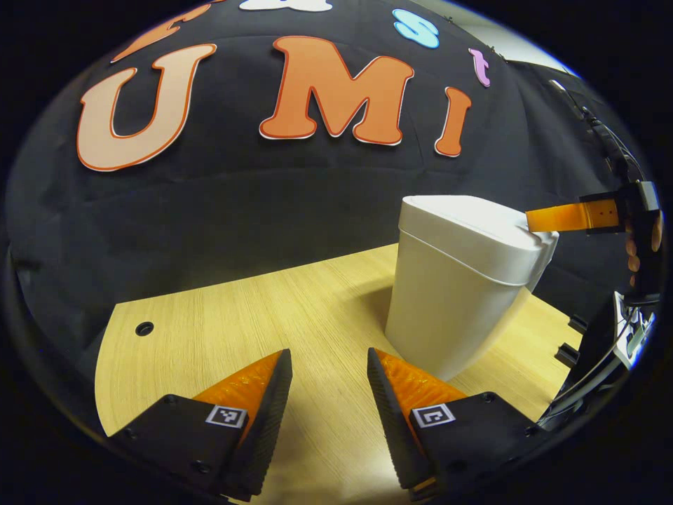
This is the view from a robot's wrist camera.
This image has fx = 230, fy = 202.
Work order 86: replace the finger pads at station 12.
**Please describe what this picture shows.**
A gripper with two fingers faces a light wooden table holding a white plastic bin, with large colourful letters on a black cloth backdrop behind it.

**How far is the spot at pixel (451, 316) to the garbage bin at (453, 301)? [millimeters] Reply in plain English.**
Roughly 25 mm.

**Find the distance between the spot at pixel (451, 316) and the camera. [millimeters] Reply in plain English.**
Somewhere near 240 mm.

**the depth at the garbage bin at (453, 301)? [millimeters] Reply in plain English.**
233 mm.

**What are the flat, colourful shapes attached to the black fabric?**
They are decorative cut-out letters.

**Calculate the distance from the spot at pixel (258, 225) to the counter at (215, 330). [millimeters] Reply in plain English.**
Roughly 268 mm.

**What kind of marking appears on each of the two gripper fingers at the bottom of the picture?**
A black-and-white square marker

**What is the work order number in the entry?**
The work order number is 86.

